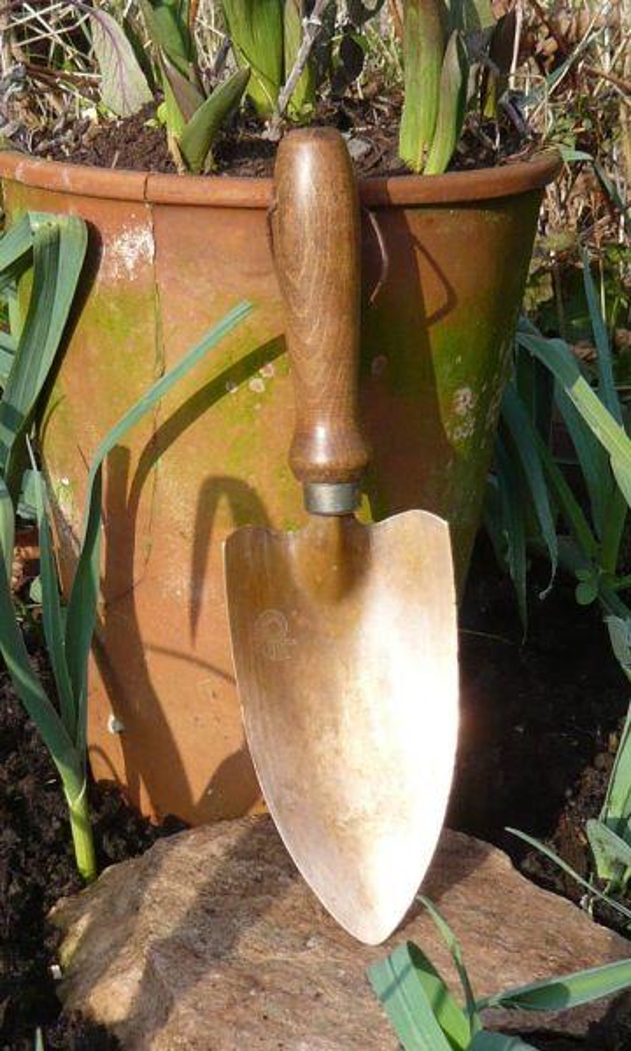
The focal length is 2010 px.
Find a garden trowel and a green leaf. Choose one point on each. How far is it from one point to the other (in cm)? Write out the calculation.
Garden trowel: pixel (344, 599), depth ≈ 73.1 cm
Green leaf: pixel (93, 514), depth ≈ 70.6 cm
Gap across the image ≈ 9.4 cm
Depth gap = 73.1 − 70.6 = 2.5 cm
Total distance = √(gap across the image² + depth gap²) = √(9.4² + 2.5²) = 9.7 cm
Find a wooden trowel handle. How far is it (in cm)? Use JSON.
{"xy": [321, 310], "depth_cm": 66.2}
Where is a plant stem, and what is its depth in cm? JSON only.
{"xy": [83, 834], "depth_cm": 75.4}
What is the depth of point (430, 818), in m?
0.723
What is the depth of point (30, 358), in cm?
72.1
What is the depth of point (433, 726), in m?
0.725
